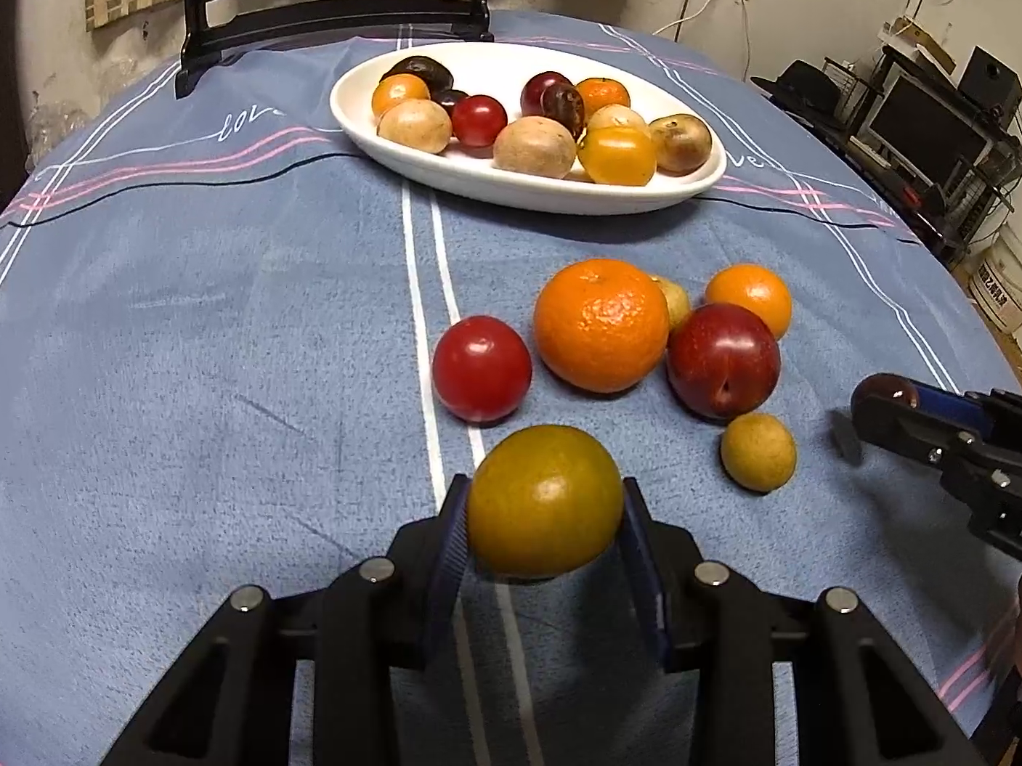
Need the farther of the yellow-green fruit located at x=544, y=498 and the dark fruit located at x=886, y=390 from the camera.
The dark fruit.
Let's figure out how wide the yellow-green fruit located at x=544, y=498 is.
Best guess: 3.6 cm.
